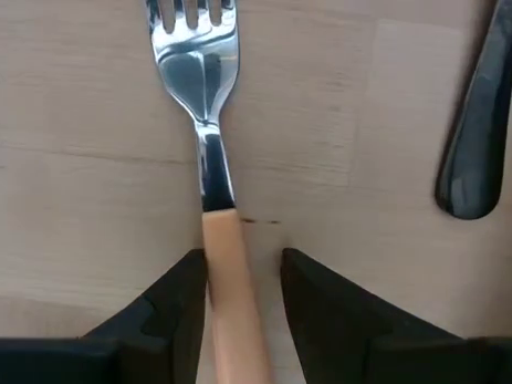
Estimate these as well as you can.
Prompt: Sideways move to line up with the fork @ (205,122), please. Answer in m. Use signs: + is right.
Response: -0.010

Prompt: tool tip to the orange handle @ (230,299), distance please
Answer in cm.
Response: 1.6

